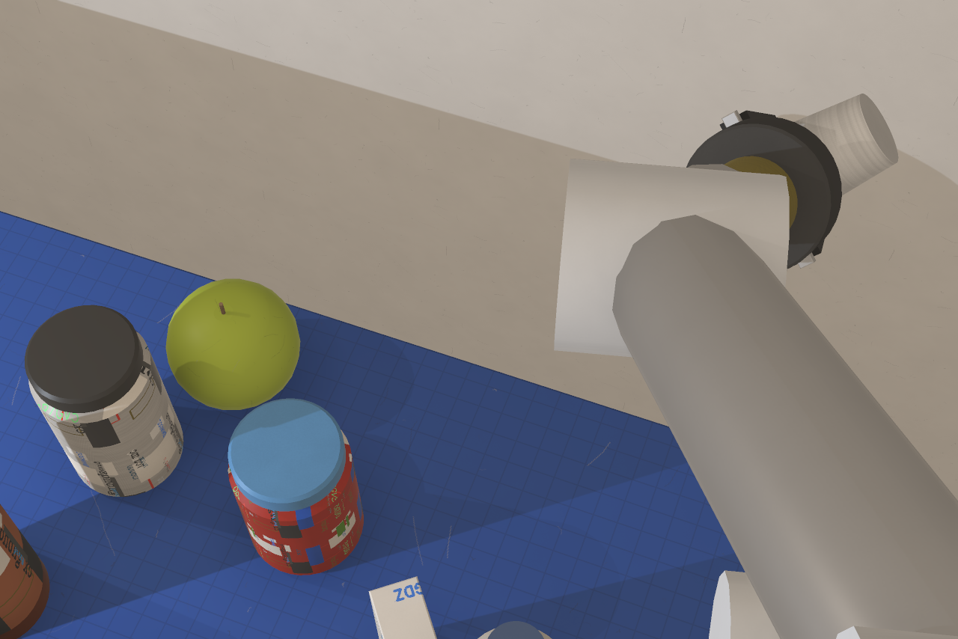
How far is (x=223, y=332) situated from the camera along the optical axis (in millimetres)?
875

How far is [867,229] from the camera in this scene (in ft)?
4.018

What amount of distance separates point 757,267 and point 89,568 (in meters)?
0.486

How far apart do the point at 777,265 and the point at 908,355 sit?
0.785m

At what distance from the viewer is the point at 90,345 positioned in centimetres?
81.3

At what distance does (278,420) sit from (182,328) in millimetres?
114

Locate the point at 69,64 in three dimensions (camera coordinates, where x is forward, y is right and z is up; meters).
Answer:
(1.466, -0.414, 0.257)

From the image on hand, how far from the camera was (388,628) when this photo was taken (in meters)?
0.766

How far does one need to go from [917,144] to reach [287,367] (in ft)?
1.747

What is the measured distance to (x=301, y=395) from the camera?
93.8 centimetres

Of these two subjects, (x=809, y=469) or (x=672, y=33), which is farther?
(x=672, y=33)

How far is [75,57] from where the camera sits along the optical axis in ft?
4.762

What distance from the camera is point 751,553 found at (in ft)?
1.502

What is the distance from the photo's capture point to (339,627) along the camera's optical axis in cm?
85.7

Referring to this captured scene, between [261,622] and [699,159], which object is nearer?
[699,159]

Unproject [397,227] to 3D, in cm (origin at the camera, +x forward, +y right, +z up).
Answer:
(149.7, -8.5, 9.5)

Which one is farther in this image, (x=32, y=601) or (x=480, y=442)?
(x=480, y=442)

